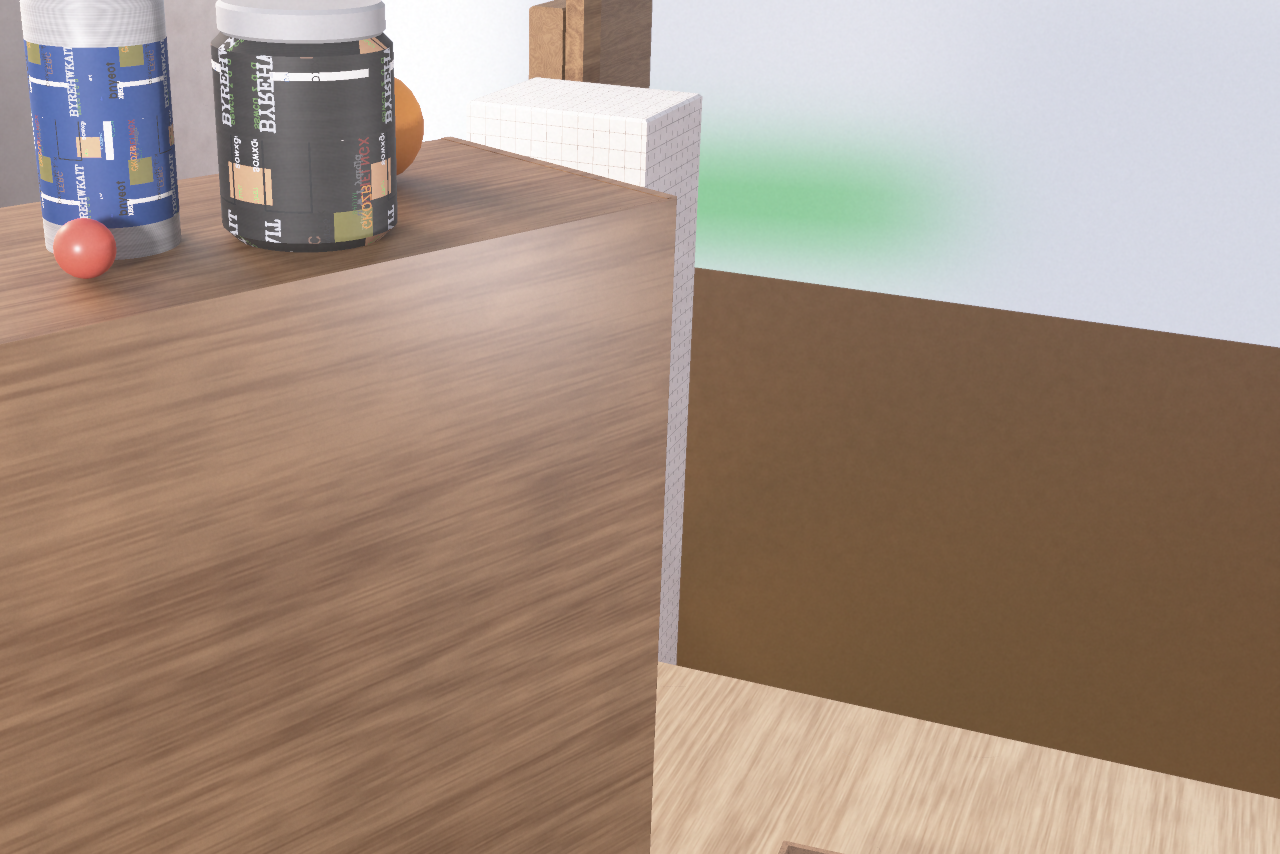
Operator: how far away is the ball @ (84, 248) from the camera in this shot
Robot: 71.1 centimetres
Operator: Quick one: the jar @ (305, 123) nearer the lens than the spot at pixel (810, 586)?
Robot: yes
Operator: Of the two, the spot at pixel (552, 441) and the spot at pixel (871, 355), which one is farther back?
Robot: the spot at pixel (871, 355)
